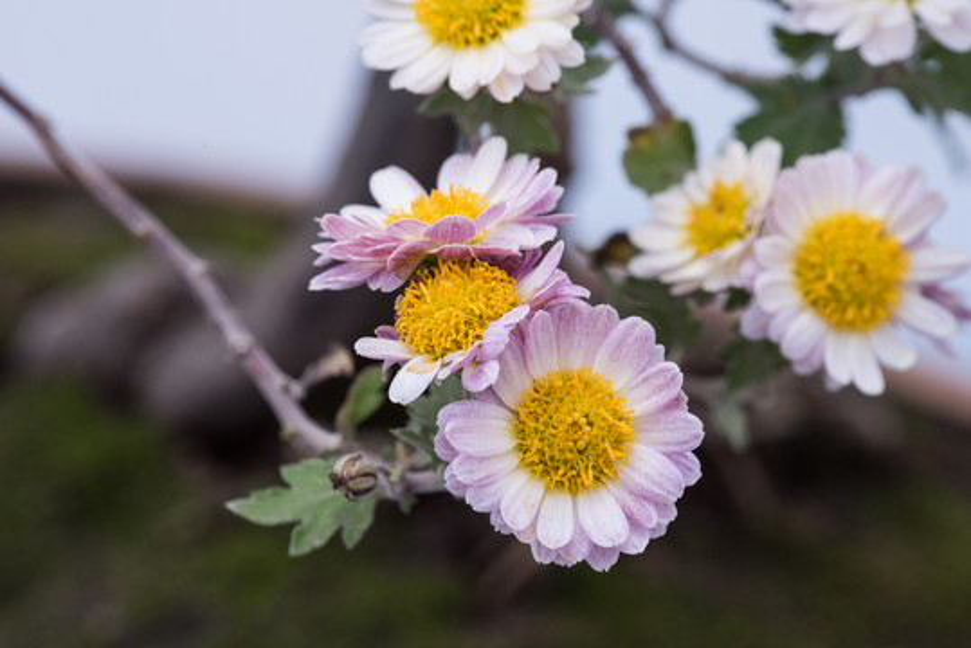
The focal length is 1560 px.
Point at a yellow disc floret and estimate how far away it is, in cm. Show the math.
Location: (573, 431)
Opposite edges: (566, 369), (579, 492)
Span in the image = √((579 − 566)² + (492 − 369)²) = 124 px
Actual span ≈ 1.8 cm
Distance = focal length × actual span / span in the image = 1560 × 1.8 / 124 = 22.6 cm
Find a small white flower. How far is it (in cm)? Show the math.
Location: (851, 269)
Opposite edges: (847, 384), (853, 155)
Span in the image = √((853 − 847)² + (384 − 155)²) = 229 px
Actual span ≈ 3.9 cm
Distance = focal length × actual span / span in the image = 1560 × 3.9 / 229 = 26.6 cm
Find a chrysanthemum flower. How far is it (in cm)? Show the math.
Location: (575, 438)
Opposite edges: (523, 540), (636, 317)
Span in the image = √((636 − 523)² + (540 − 317)²) = 250 px
Actual span ≈ 3.5 cm
Distance = focal length × actual span / span in the image = 1560 × 3.5 / 250 = 21.8 cm
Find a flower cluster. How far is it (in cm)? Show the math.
Location: (516, 359)
Opposite edges: (386, 170), (645, 542)
Span in the image = √((645 − 386)² + (542 − 170)²) = 453 px
Actual span ≈ 6.4 cm
Distance = focal length × actual span / span in the image = 1560 × 6.4 / 453 = 22.0 cm
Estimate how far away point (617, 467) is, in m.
0.223
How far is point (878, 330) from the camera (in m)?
0.270
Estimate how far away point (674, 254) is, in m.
0.289
